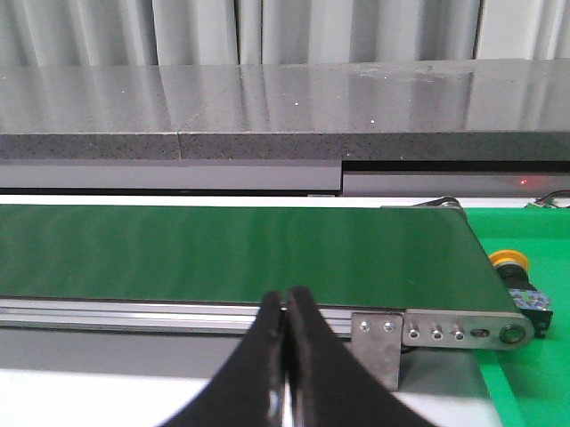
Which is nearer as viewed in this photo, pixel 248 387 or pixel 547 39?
pixel 248 387

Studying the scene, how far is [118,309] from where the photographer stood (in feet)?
1.031

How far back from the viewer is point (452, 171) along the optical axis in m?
0.601

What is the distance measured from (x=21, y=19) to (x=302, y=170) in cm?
103.3

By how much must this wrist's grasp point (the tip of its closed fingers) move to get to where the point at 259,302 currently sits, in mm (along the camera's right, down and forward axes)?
(-19, 37, 190)

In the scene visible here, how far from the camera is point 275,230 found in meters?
0.395

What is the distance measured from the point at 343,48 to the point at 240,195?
65.4 centimetres

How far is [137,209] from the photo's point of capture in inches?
17.43

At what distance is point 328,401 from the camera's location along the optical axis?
0.066 metres

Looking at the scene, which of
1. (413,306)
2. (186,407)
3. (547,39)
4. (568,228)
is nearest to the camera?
(186,407)

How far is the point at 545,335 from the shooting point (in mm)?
360

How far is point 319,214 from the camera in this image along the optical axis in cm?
41.9

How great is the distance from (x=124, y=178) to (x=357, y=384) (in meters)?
0.621

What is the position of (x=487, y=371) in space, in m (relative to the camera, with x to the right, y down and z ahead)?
(0.137, 0.113, 0.296)

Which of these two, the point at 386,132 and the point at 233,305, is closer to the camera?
the point at 233,305

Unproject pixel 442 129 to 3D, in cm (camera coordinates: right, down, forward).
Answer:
(20.6, -9.5, 56.9)

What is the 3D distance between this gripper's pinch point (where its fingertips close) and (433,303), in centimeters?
20.9

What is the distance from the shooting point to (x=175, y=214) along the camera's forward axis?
43.0cm

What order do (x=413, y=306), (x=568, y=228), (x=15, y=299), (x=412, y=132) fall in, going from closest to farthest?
(x=413, y=306), (x=15, y=299), (x=568, y=228), (x=412, y=132)

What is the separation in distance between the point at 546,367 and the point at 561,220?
0.215m

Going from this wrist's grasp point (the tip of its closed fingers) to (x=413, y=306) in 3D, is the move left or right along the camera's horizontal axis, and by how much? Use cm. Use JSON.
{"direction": "right", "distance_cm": 8.5}

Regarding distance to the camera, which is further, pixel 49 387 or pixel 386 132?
pixel 386 132

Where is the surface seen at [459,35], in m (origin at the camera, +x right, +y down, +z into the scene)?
(0.431, -0.410, 1.079)

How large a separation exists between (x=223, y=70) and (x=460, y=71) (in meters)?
0.534

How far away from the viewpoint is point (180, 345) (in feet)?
1.214

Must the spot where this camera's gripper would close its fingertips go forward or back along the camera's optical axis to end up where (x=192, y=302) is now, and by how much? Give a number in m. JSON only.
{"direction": "forward", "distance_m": 0.194}

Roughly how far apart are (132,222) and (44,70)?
892mm
